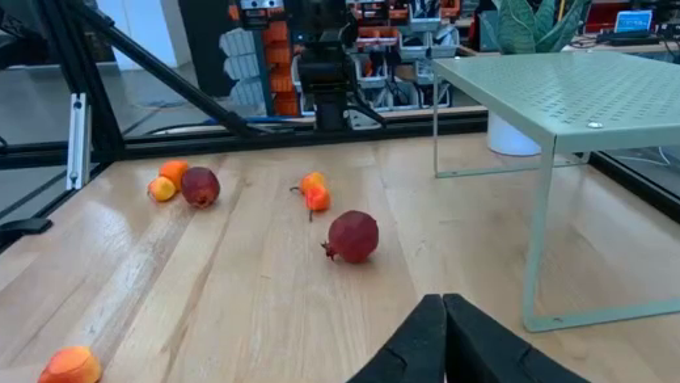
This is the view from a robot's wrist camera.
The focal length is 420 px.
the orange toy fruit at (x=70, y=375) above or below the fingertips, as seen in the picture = below
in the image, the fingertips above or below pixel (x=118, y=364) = above
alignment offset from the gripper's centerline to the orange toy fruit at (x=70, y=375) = 9.1 inches to the left, 5.1 inches down
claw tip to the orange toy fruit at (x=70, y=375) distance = 11.7 inches
